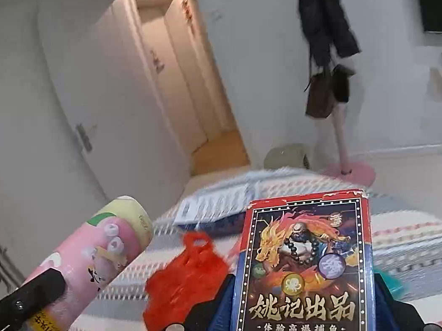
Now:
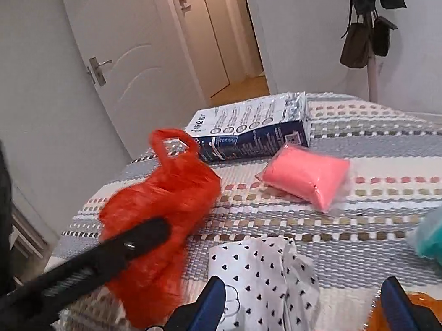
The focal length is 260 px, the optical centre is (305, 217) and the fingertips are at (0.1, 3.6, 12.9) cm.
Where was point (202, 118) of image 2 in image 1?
[188, 206]
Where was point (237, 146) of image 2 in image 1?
[215, 229]
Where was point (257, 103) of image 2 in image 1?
[225, 193]
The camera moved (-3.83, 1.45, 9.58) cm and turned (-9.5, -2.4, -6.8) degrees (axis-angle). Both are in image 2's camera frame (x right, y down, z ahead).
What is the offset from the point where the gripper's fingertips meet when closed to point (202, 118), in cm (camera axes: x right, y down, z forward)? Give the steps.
Same point in image 1: (188, 206)
Lens distortion: too large to triangulate
Depth ≈ 25.4 cm
Right of the camera ≈ -11.3 cm
Down from the camera ≈ -10.9 cm
From the fingertips = (right, down, depth) - fingertips = (-11.3, -10.9, 25.4) - (0.1, 3.6, 12.9) = (-11.4, -14.5, 12.5) cm
Would the fingertips close on that exact spot? no
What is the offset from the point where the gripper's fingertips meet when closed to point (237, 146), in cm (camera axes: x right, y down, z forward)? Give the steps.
Same point in image 1: (215, 229)
Lens distortion: too large to triangulate
Depth ≈ 23.1 cm
Right of the camera ≈ -6.4 cm
Down from the camera ≈ -6.6 cm
From the fingertips = (right, down, depth) - fingertips = (-6.4, -6.6, 23.1) - (0.1, 3.6, 12.9) = (-6.5, -10.2, 10.2) cm
Would the fingertips close on that exact spot? no
